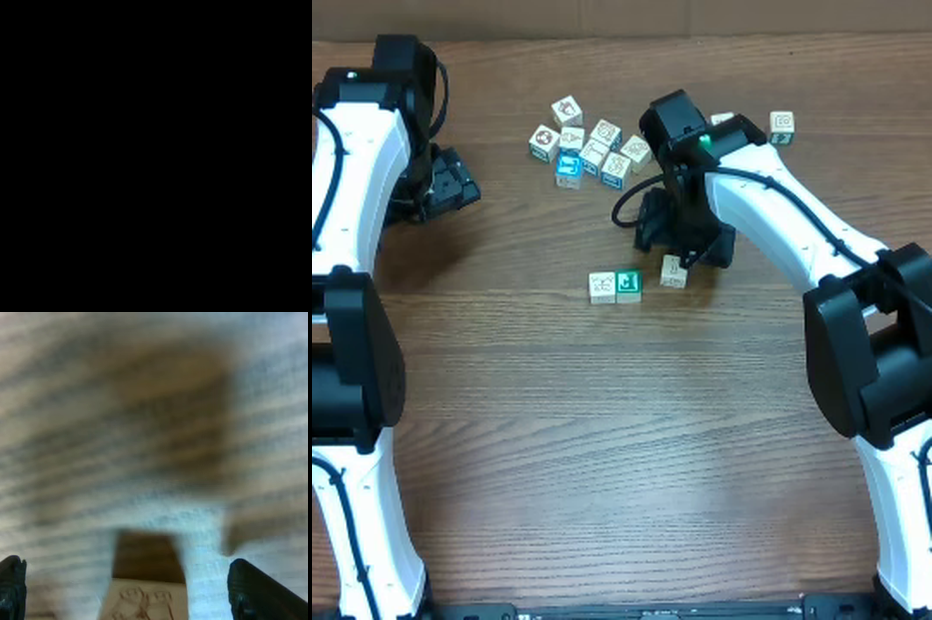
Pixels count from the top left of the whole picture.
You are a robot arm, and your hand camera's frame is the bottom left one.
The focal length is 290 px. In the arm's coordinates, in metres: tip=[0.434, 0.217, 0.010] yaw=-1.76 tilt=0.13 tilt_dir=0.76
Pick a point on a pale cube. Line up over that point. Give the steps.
Pale cube: at (141, 608)
Spot straight below the gripper: (138, 546)
Gap right in the image ~ 0.003 m
Gap up in the image ~ -0.015 m
Image right, in the arm's axes = (cos(yaw), sin(yaw)) = (cos(-1.76), sin(-1.76)) = (-0.188, -0.982)
Image up, in the arm's axes = (-sin(yaw), cos(yaw)) = (0.982, -0.188)
Move = gap right * image right + gap up * image up = 0.003 * (-0.188, -0.982) + (-0.015) * (0.982, -0.188) = (-0.015, 0.000) m
Goal = tip + move = (0.434, 0.217) + (-0.015, 0.000) = (0.419, 0.217) m
Distance to move = sqrt((-0.015)**2 + 0.000**2) = 0.015 m
Lined up before moving (within 0.02 m)? 0.015 < 0.02, so yes
